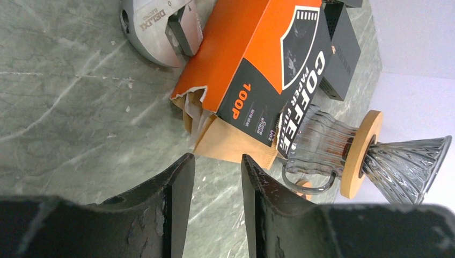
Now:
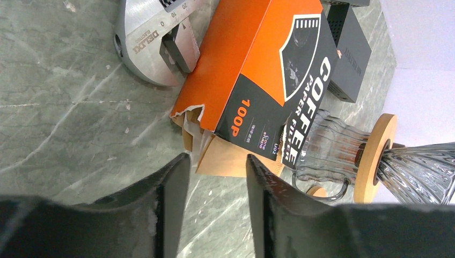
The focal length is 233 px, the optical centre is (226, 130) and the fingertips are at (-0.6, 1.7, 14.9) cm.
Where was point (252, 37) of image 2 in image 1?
[256, 23]
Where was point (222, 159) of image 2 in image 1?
[219, 142]
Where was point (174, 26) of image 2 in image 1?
[180, 7]
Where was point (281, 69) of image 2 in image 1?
[281, 57]
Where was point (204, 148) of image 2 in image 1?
[203, 129]
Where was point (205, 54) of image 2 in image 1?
[207, 39]
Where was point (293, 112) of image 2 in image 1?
[289, 101]
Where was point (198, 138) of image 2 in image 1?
[197, 121]
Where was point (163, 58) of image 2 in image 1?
[168, 39]
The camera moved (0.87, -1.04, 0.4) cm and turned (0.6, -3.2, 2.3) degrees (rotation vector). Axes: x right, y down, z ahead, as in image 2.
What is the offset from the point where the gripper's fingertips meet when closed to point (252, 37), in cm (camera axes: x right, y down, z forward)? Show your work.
In image 1: (256, 23)
Lens distortion: small
Corrected for the turn = (256, 23) rotated by (-0.6, 3.2, -2.3) degrees = (265, 24)
Shift in x = 265 - 252 = 13 px
Pixels from centre = 265 - 226 = 39 px
Depth = (focal length · move right - pixels from centre · move ahead) / shift = (233 · 0.87 - 39 · 0.4) / 13 = (202.71 - 15.6) / 13 = 187.11 / 13 = 14.4 cm
Right of the camera = (x - centre x) · depth / focal length = (252 - 226) · 14.4 / 233 = 1.6 cm
Down from the camera = (y - centre y) · depth / focal length = (37 - 130) · 14.4 / 233 = -5.7 cm
From the fingertips = (right, down, depth) - fingertips = (1.6, -5.7, 14.4) - (-0.6, 1.7, 14.9) = (2.2, -7.4, -0.5) cm
Would closing now pinch that exact spot? no
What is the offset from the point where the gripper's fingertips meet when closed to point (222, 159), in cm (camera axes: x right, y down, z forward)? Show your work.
In image 1: (219, 142)
Lens distortion: small
Corrected for the turn = (219, 142) rotated by (-0.6, 3.2, -2.3) degrees = (233, 144)
Shift in y = 144 - 159 = -15 px
Pixels from centre = 144 - 130 = 14 px
Depth = (focal length · move down - pixels from centre · move ahead) / shift = (233 · (-1.04) - 14 · 0.4) / (-15) = (-242.32 - 5.6) / (-15) = -247.92 / (-15) = 16.5 cm
Right of the camera = (x - centre x) · depth / focal length = (222 - 226) · 16.5 / 233 = -0.3 cm
Down from the camera = (y - centre y) · depth / focal length = (159 - 130) · 16.5 / 233 = 2.1 cm
From the fingertips = (right, down, depth) - fingertips = (-0.3, 2.1, 16.5) - (-0.6, 1.7, 14.9) = (0.3, 0.4, 1.6) cm
Would closing now pinch that exact spot? maybe
